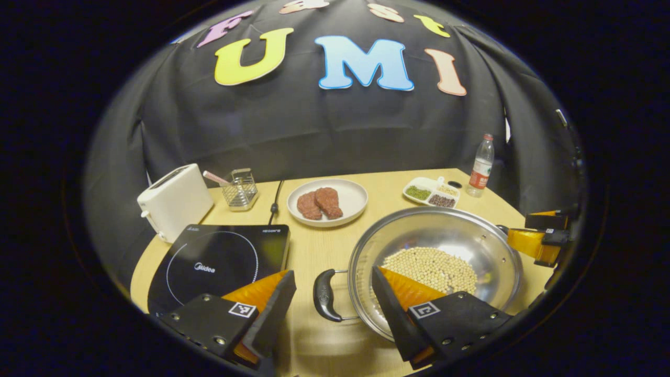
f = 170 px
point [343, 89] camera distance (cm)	49
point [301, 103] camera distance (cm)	50
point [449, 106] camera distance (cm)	50
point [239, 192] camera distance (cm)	43
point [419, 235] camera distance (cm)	27
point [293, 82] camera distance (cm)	46
